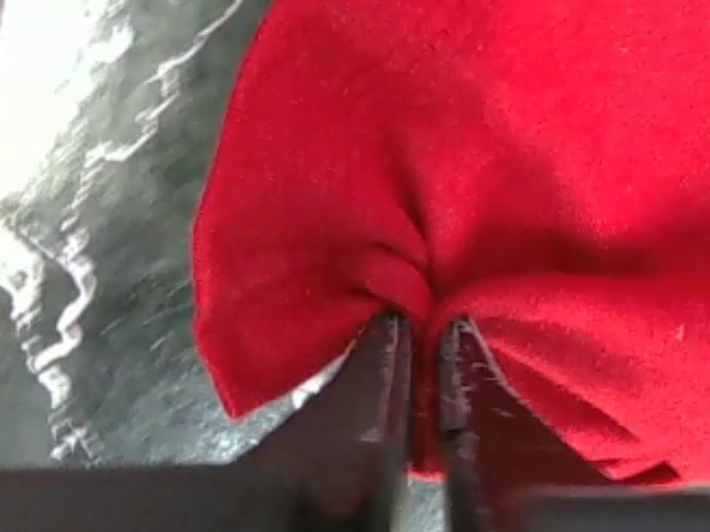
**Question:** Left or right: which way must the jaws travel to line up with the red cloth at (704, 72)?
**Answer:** right

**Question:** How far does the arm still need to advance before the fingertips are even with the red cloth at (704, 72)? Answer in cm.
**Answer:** 2.8 centimeters

